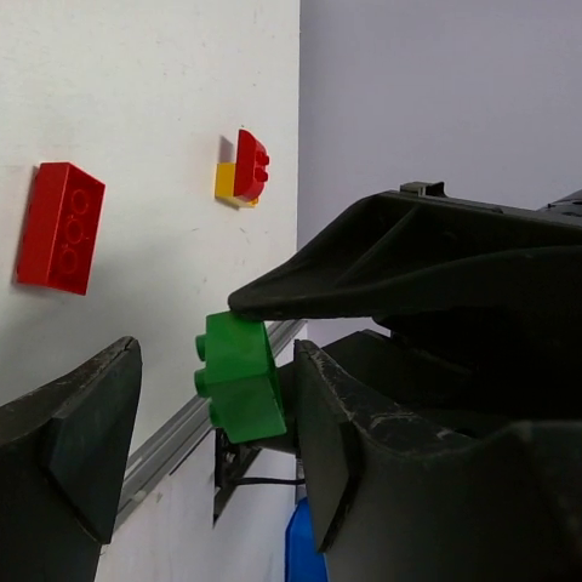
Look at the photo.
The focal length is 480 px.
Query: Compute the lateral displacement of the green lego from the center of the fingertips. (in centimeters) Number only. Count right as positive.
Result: 0.8
